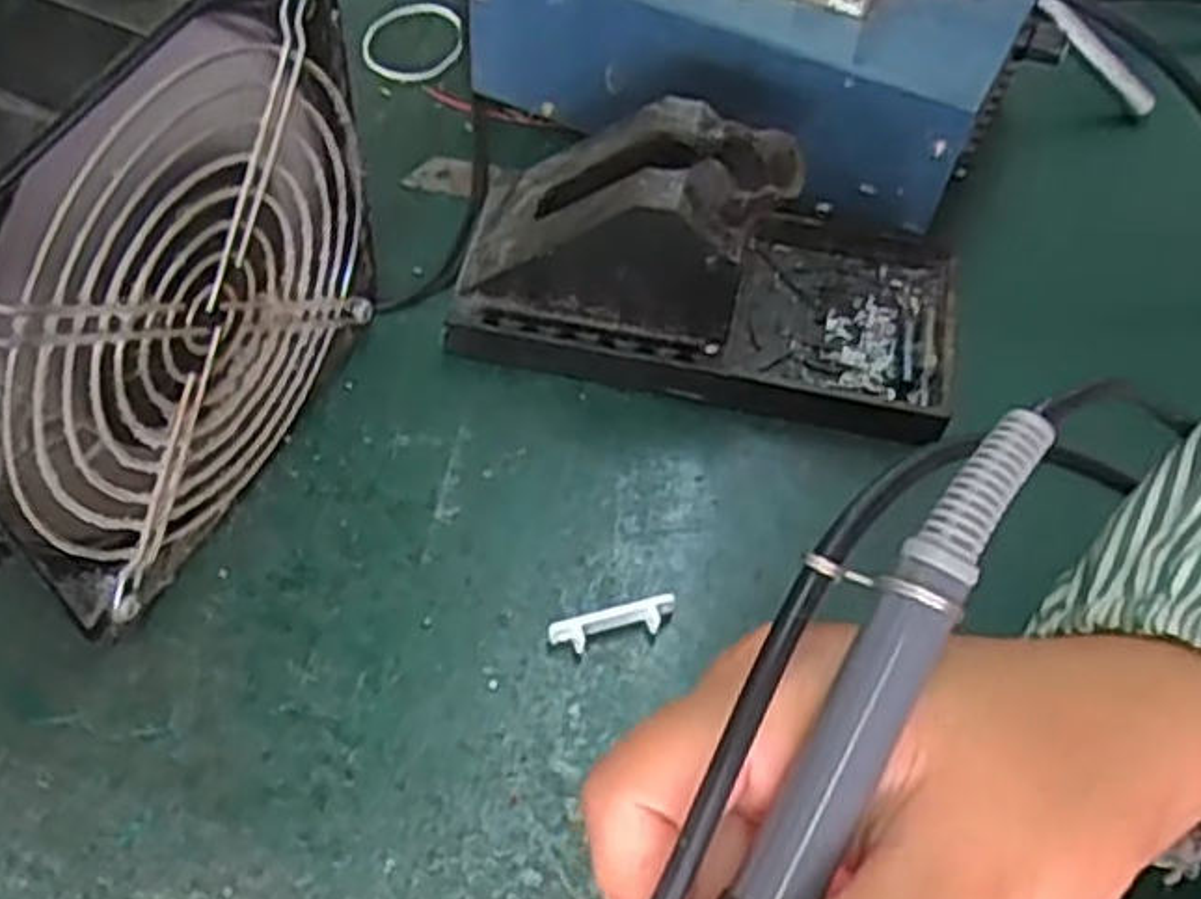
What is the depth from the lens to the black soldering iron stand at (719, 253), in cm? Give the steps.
Edges: (480, 212), (955, 305)
Actual span across the view ≈ 15.4 cm
Apparent span = √((955 − 480)² + (305 − 212)²) = 484 px
Focal length ≈ 1140 px
Depth = focal length × actual span ÷ apparent span = 1140 × 15.4 ÷ 484 = 36.3 cm
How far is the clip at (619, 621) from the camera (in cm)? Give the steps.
Edges: (546, 644), (674, 609)
Actual span across the view ≈ 3.7 cm
Apparent span = √((674 − 546)² + (644 − 609)²) = 133 px
Depth = focal length × actual span ÷ apparent span = 1140 × 3.7 ÷ 133 = 31.7 cm
